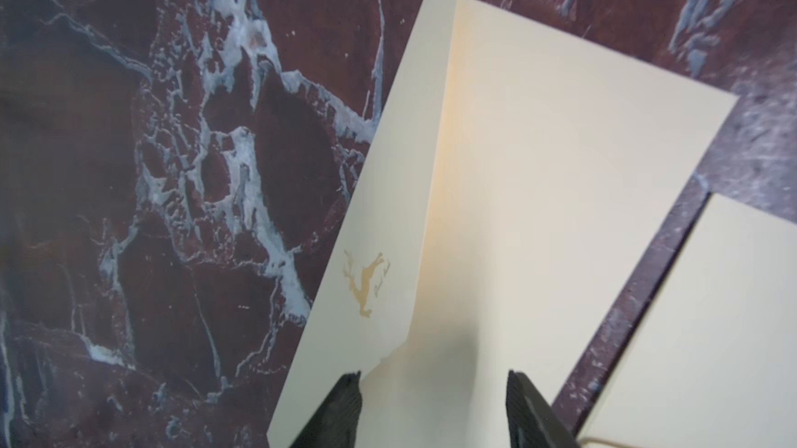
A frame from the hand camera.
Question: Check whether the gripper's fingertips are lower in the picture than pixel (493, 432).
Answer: No.

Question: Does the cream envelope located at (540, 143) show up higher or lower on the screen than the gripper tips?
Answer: The cream envelope located at (540, 143) is higher in the photo.

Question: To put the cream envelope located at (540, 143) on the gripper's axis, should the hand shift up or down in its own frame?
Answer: The gripper should go up.

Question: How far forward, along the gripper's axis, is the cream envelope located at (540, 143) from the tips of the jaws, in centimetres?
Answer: 4.9 centimetres from the fingertips.

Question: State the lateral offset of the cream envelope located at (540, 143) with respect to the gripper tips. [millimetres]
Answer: Close to 40 millimetres to the right.

